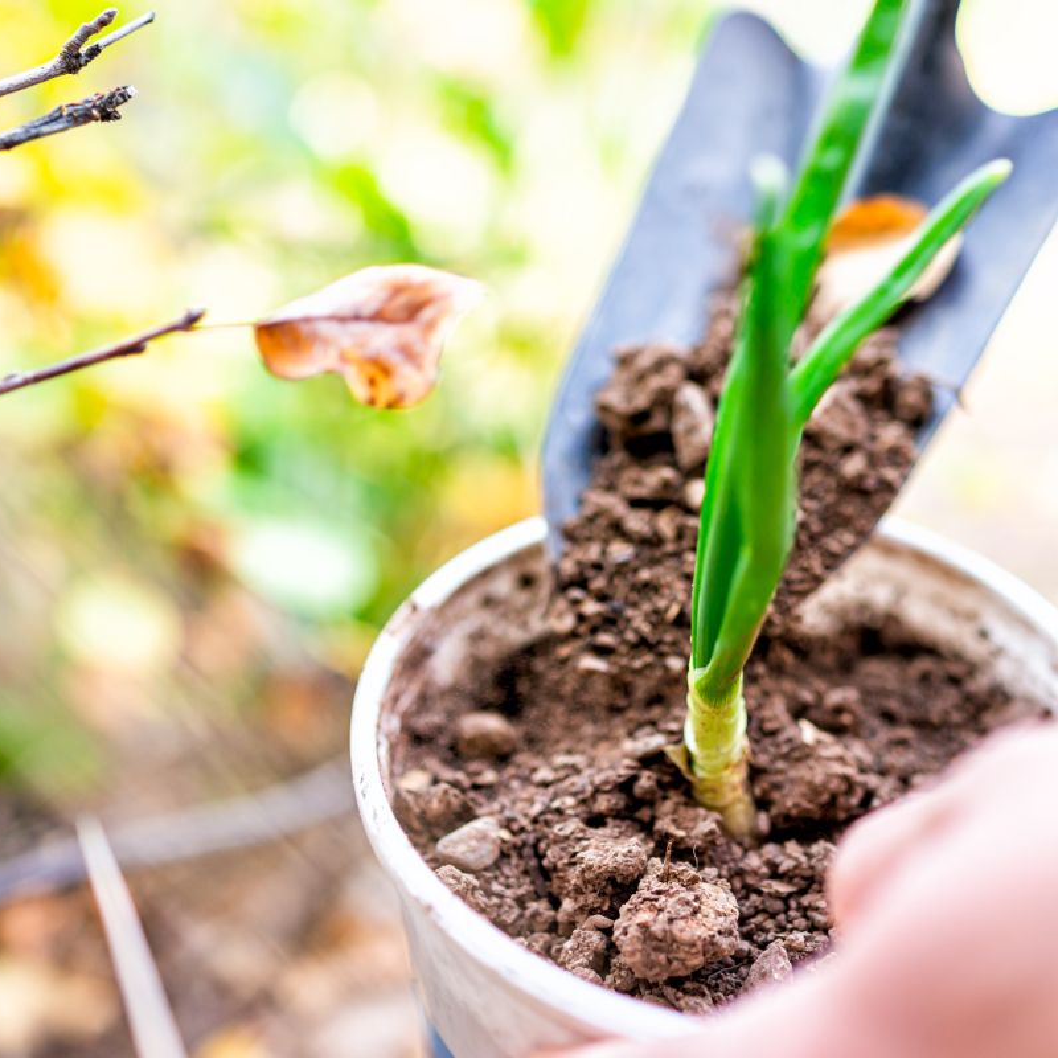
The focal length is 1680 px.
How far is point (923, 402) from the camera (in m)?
0.371
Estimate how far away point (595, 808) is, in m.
0.330
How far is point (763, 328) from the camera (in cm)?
23.8
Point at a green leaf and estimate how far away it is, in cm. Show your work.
Location: (745, 474)
Edge pixels: (721, 701), (779, 164)
Size in the image = √((779 − 721)² + (701 − 164)²) = 540 px
Physical size ≈ 8.6 cm
Distance from the camera = focal length × physical size ÷ size in the image = 1680 × 8.6 ÷ 540 = 26.8 cm
